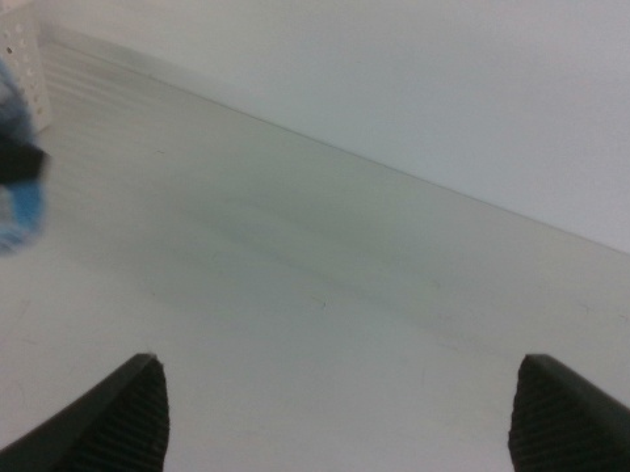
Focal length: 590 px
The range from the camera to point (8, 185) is 355 mm.
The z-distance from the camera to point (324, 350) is 489 mm.
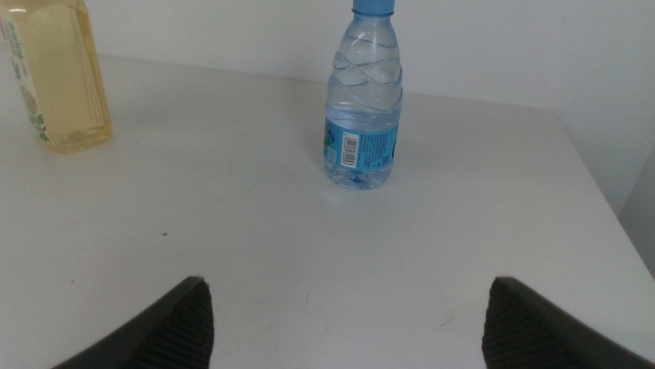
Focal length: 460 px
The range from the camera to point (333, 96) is 393 mm.
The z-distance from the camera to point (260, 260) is 342 mm.
